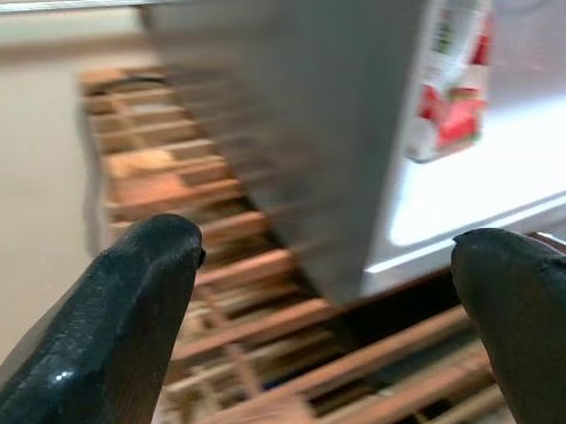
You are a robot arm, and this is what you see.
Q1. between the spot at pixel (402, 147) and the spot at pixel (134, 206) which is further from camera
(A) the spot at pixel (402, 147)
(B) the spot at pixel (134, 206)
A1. B

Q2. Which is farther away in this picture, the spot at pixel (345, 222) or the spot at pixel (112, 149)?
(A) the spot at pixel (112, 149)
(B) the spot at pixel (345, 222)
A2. A

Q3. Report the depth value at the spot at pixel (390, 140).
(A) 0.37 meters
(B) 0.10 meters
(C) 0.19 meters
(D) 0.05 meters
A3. C

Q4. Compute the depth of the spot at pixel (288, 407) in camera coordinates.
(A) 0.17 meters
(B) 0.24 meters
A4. B

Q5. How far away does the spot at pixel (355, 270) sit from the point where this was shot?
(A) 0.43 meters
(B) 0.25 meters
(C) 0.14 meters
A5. B

